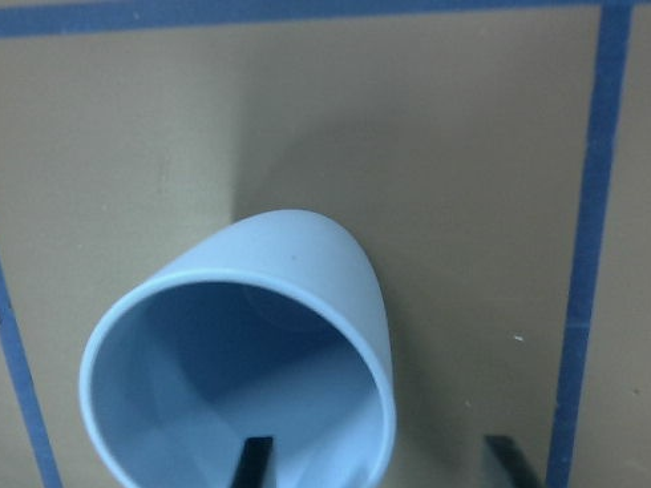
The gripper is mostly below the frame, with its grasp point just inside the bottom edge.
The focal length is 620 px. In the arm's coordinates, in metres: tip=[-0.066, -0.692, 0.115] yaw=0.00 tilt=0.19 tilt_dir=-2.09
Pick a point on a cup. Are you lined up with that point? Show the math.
Cup: pixel (258, 335)
Where the gripper would land: (379, 468)
Gap right in the picture: about -0.053 m
Gap up in the picture: about -0.002 m
Picture right, in the arm's axes = (cos(yaw), sin(yaw)) = (cos(0.00), sin(0.00)) = (1.000, 0.000)
Picture up, in the arm's axes = (-sin(yaw), cos(yaw)) = (0.000, 1.000)
Move = gap right * picture right + gap up * picture up = -0.053 * (1.000, 0.000) + (-0.002) * (0.000, 1.000) = (-0.053, -0.002) m
New position = tip + move = (-0.066, -0.692) + (-0.053, -0.002) = (-0.119, -0.694) m
Length of the move = sqrt((-0.053)^2 + (-0.002)^2) = 0.053 m
Lined up (within 0.02 m)? 0.053 >= 0.02, so no
